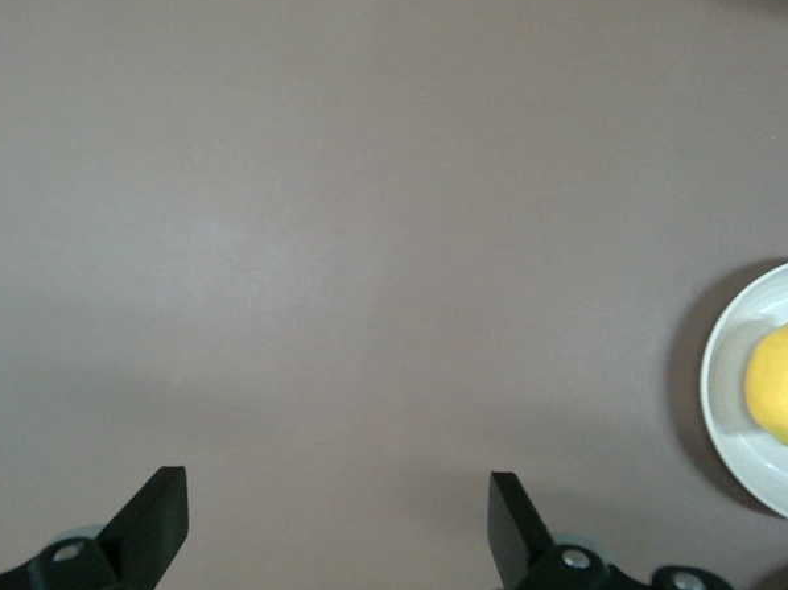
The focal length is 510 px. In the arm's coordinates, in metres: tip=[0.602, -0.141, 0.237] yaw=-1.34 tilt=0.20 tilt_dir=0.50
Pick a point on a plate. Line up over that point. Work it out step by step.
Plate: pixel (753, 454)
Going straight down, the gripper lands at: (376, 412)
Gap right in the picture ≈ 0.279 m
Gap up in the picture ≈ -0.036 m
Picture right, in the arm's axes = (cos(yaw), sin(yaw)) = (cos(-1.34), sin(-1.34)) = (0.229, -0.973)
Picture up, in the arm's axes = (-sin(yaw), cos(yaw)) = (0.973, 0.229)
Move = gap right · picture right + gap up · picture up = 0.279 · (0.229, -0.973) + (-0.036) · (0.973, 0.229) = (0.029, -0.280) m
Target = tip + move = (0.602, -0.141) + (0.029, -0.280) = (0.631, -0.421) m
Length of the move = √(0.029² + (-0.280)²) = 0.281 m
Already lined up (within 0.02 m)? 0.281 ≥ 0.02, so no
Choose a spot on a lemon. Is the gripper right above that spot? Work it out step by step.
Lemon: pixel (767, 372)
Going straight down, the gripper lands at: (376, 412)
Gap right in the picture ≈ 0.271 m
Gap up in the picture ≈ 0.026 m
Picture right, in the arm's axes = (cos(yaw), sin(yaw)) = (cos(-1.34), sin(-1.34)) = (0.229, -0.973)
Picture up, in the arm's axes = (-sin(yaw), cos(yaw)) = (0.973, 0.229)
Move = gap right · picture right + gap up · picture up = 0.271 · (0.229, -0.973) + 0.026 · (0.973, 0.229) = (0.087, -0.258) m
Target = tip + move = (0.602, -0.141) + (0.087, -0.258) = (0.689, -0.399) m
Length of the move = √(0.087² + (-0.258)²) = 0.272 m
Lined up (within 0.02 m)? 0.272 ≥ 0.02, so no
